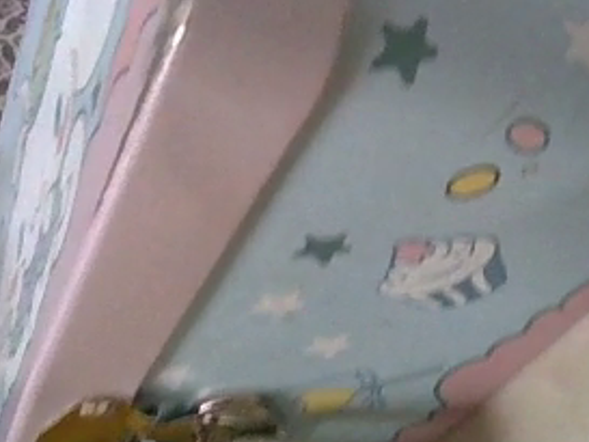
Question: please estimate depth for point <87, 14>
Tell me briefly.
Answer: Approximately 123 millimeters.

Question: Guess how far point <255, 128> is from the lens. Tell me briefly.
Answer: I'd estimate 81 millimeters.

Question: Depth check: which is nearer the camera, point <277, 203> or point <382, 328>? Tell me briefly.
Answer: Point <277, 203> is in front.

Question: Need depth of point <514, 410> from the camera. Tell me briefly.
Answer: 137 millimeters or so.

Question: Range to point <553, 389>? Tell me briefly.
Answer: Looks like 129 millimeters.

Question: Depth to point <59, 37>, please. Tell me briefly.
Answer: 150 millimeters from the camera.

